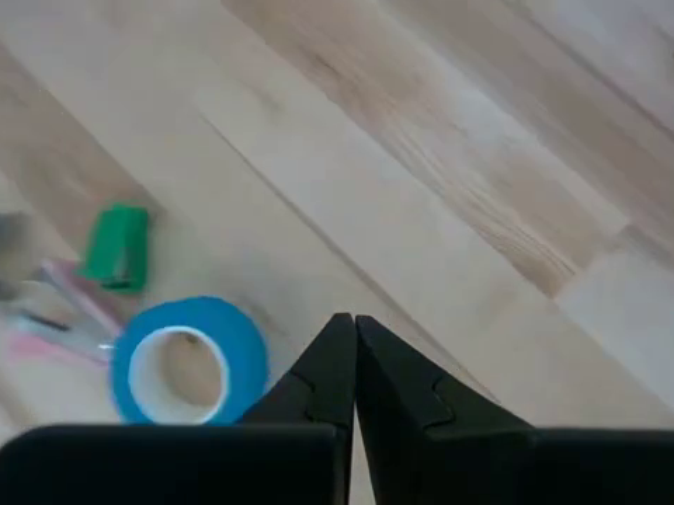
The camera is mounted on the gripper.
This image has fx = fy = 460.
Input: Is distance camera to the small green stapler @ (x=120, y=246) smaller than 400 mm?
[A] No [B] Yes
Output: B
Input: Is distance camera to the blue tape roll @ (x=188, y=359) smaller than 90 mm?
[A] Yes [B] No
Output: B
Input: Is distance camera to point (x=326, y=184) smaller than 400 mm?
[A] No [B] Yes
Output: B
Input: Is distance camera to point (x=80, y=359) smaller than 100 mm?
[A] Yes [B] No
Output: B
